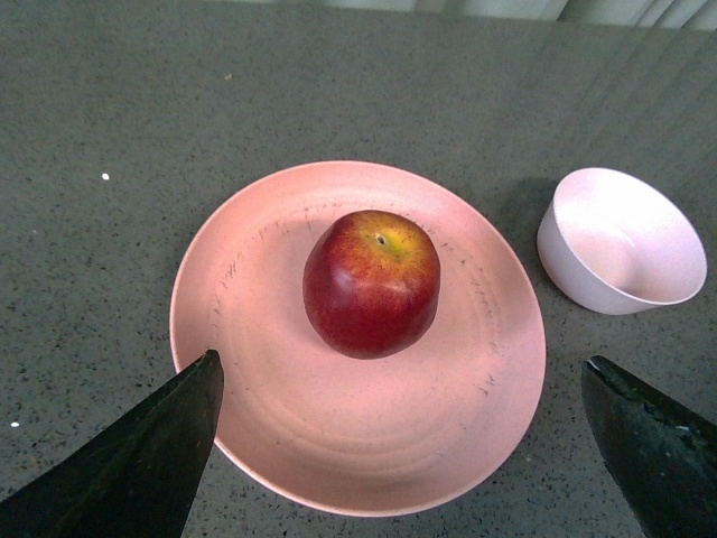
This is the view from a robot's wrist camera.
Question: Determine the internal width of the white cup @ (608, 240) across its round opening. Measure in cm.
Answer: 11.1

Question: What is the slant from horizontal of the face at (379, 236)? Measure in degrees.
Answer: 3

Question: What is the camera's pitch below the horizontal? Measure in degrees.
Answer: 55

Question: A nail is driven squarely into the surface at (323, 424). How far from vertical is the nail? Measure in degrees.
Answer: 2

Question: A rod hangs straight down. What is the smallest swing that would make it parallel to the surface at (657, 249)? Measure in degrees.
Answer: 21

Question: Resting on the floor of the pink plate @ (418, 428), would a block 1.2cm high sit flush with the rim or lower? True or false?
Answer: True

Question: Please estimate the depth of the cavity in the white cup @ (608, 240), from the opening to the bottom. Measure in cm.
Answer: 4.1

